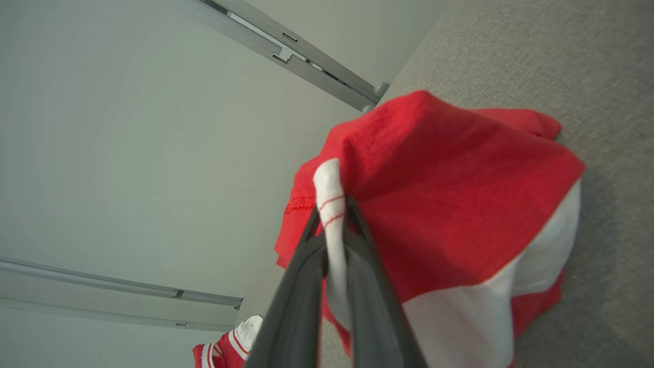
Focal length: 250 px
[INFO] nearer to lens (point (193,229) / point (277,116)): point (277,116)
[INFO] point-to-point distance point (182,150)–point (150,211) (cm): 23
[INFO] point (51,125)/point (127,308) closer to camera: point (51,125)
